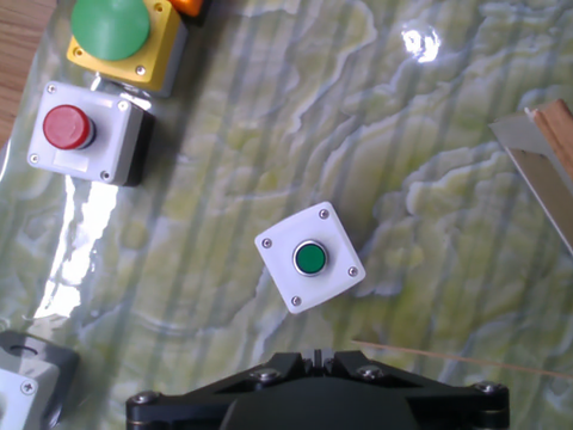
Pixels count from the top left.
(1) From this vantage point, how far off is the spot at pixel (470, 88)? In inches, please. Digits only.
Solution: 19.7
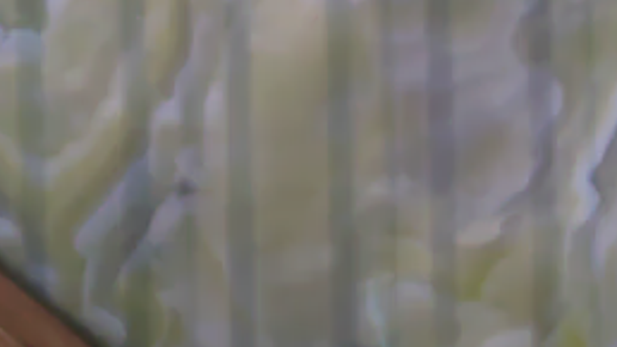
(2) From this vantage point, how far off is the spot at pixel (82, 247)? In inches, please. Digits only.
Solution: 17.3
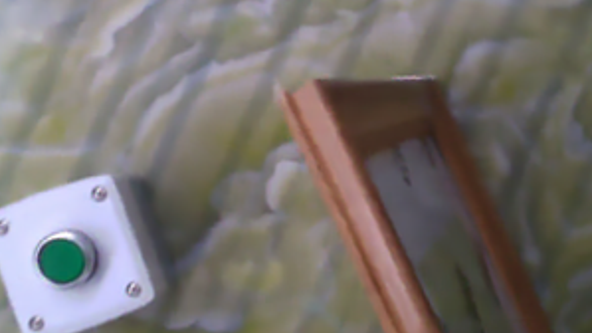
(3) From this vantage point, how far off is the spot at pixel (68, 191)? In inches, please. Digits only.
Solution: 18.5
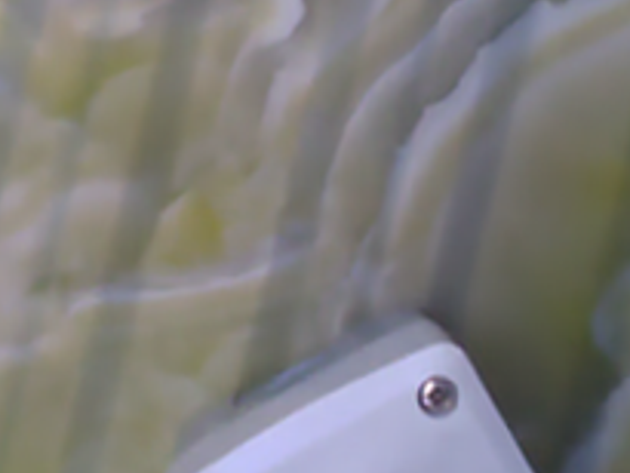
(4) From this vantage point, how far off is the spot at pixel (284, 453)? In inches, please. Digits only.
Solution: 10.9
